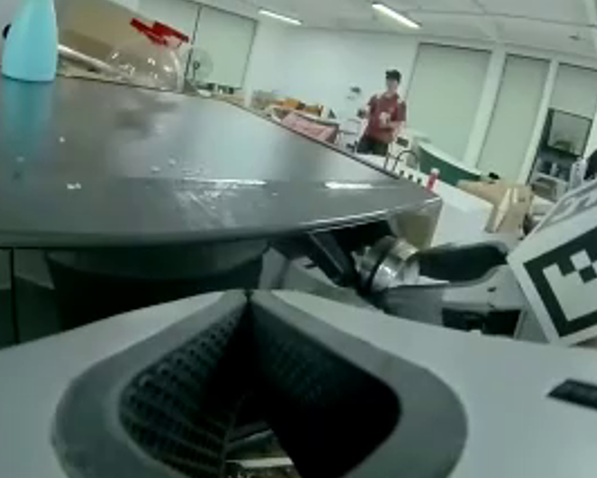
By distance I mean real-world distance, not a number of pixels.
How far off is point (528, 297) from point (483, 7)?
510.5cm

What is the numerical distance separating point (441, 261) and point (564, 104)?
5655 millimetres

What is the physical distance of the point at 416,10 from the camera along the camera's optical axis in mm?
4078

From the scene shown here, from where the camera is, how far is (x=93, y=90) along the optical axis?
412mm

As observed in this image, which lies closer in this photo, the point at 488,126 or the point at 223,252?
the point at 223,252

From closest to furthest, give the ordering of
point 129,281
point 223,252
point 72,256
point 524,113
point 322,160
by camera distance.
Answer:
point 72,256 < point 129,281 < point 223,252 < point 322,160 < point 524,113

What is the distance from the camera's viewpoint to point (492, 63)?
13.880ft

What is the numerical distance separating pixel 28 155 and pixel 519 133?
18.503 ft

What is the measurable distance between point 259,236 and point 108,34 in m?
1.364

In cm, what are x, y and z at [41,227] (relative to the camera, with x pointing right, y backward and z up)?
(-10.6, -12.1, -0.2)

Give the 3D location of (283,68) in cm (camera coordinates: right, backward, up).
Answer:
(-18.6, -496.7, 271.1)

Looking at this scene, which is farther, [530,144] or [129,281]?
[530,144]

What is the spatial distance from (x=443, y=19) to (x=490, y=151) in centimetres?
203.8

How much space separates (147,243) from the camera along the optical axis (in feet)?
0.482

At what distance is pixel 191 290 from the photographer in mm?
178

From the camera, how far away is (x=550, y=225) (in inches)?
7.29

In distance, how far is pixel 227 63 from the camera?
4.874m

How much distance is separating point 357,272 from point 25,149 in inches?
10.55

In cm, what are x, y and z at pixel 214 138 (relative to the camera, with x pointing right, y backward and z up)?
(-9.2, -35.0, 10.8)

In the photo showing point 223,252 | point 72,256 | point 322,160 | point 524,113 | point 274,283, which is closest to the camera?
point 72,256

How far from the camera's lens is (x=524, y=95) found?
14.004 feet

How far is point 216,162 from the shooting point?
0.903ft

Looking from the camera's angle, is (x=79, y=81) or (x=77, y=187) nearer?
(x=77, y=187)
